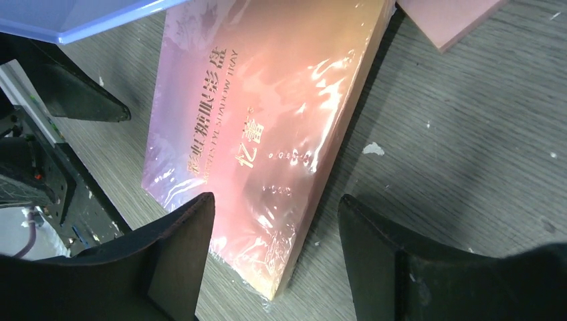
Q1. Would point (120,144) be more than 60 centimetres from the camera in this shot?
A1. No.

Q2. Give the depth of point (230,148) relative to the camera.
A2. Approximately 17.7 centimetres.

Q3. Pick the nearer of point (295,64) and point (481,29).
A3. Going with point (481,29).

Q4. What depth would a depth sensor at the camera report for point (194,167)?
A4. I'd estimate 19.7 centimetres.

